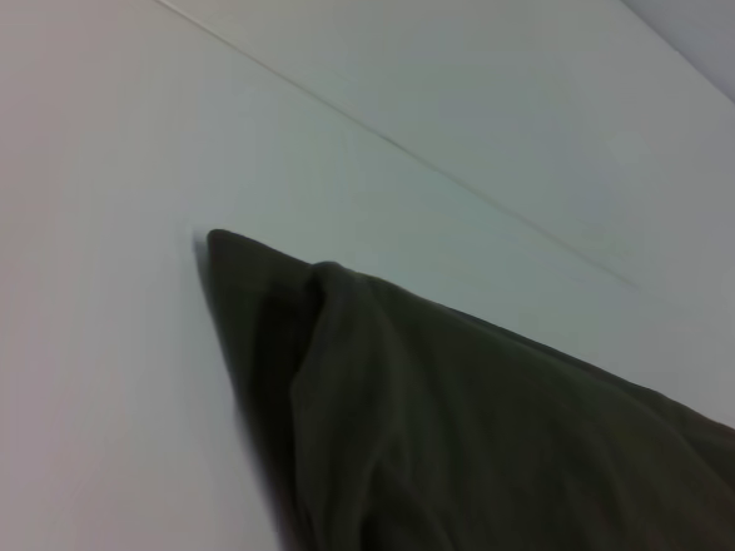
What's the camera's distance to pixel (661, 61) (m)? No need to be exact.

0.90 metres

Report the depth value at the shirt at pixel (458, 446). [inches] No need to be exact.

10 inches

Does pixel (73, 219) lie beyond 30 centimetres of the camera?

nope

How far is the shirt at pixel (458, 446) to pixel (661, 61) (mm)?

781 millimetres

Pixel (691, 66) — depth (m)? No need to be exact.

1.00 metres

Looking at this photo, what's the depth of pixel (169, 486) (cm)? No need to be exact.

17 centimetres

